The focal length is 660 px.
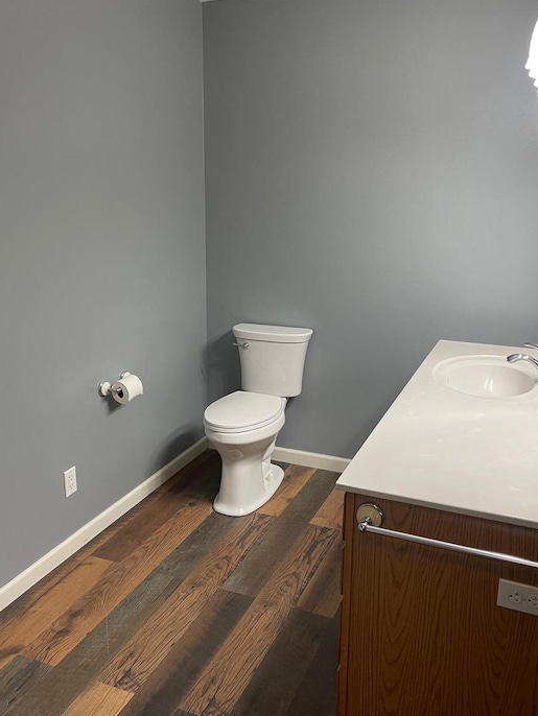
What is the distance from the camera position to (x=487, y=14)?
2.76 meters

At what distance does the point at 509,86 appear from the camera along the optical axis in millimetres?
2795

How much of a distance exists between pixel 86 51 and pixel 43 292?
96 centimetres

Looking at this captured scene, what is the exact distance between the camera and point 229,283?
357cm

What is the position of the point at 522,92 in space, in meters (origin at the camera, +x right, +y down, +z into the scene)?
(1.10, -1.15, 2.78)

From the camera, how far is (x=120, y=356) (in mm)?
2973

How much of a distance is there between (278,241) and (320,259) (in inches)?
9.6

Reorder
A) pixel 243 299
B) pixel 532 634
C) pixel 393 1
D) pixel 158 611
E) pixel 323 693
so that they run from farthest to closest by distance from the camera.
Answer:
pixel 243 299
pixel 393 1
pixel 158 611
pixel 323 693
pixel 532 634

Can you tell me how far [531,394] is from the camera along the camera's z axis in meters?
2.24

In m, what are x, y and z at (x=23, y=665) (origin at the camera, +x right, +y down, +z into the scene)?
(-0.79, 0.99, 2.20)

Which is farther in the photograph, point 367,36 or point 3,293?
point 367,36

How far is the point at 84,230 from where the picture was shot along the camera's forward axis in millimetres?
2638

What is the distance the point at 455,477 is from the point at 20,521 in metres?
1.68

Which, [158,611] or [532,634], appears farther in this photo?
[158,611]

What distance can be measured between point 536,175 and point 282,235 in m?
1.24

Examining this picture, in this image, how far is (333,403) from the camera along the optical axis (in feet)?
11.5

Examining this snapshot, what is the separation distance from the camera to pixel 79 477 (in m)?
2.79

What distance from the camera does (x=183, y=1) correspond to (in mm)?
3099

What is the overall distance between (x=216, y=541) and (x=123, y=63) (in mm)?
2086

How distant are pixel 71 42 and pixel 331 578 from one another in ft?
7.52

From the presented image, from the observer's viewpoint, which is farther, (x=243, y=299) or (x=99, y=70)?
(x=243, y=299)

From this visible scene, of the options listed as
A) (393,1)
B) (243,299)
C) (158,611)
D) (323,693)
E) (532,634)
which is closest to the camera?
(532,634)

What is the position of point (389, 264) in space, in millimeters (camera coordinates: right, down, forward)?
(587, -457, 3190)
